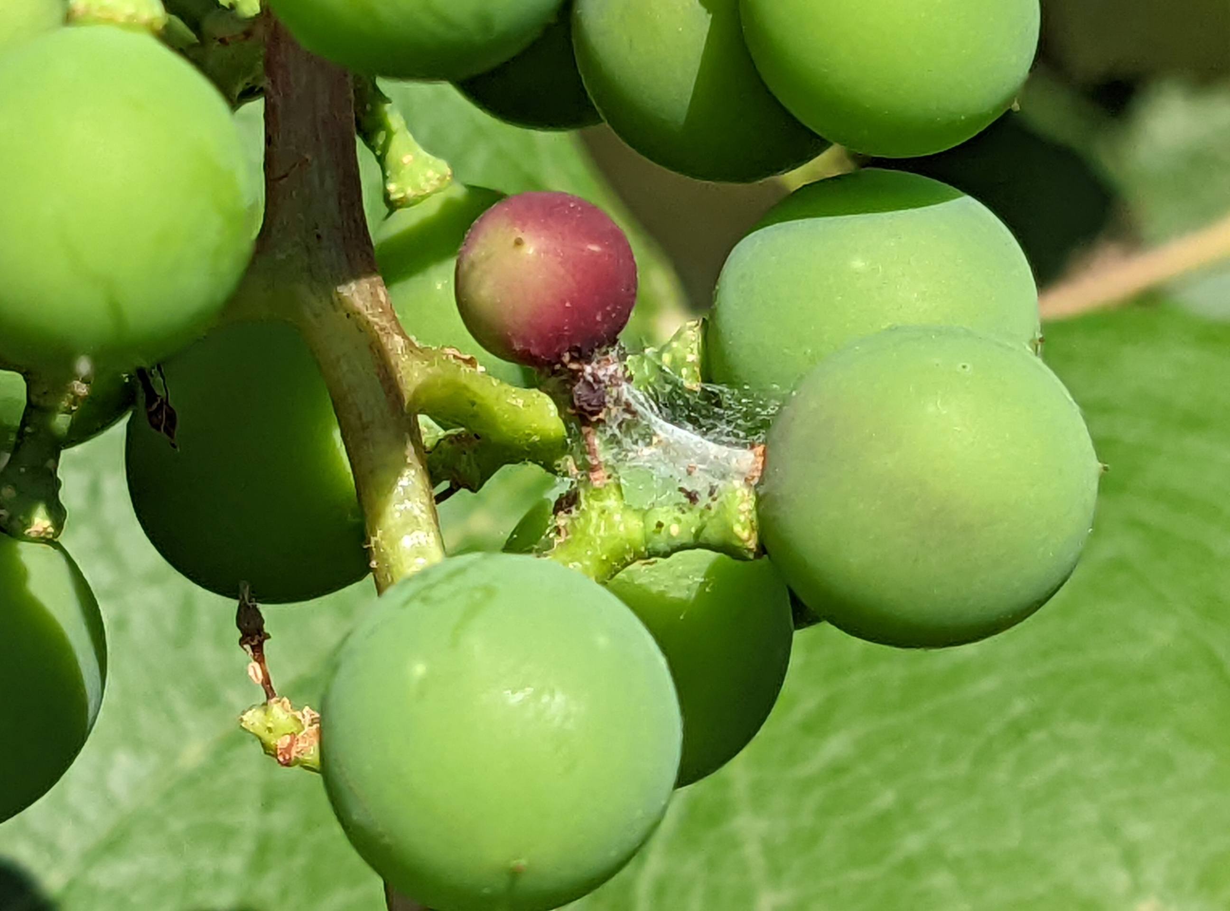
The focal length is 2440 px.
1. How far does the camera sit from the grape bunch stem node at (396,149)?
0.118 metres
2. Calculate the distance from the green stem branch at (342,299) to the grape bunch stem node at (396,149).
0.013 metres
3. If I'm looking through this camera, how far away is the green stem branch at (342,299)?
0.108 metres
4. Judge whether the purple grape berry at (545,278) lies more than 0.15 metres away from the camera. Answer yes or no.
no
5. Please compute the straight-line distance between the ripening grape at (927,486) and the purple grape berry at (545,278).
0.018 metres
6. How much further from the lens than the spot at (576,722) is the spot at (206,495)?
0.024 metres
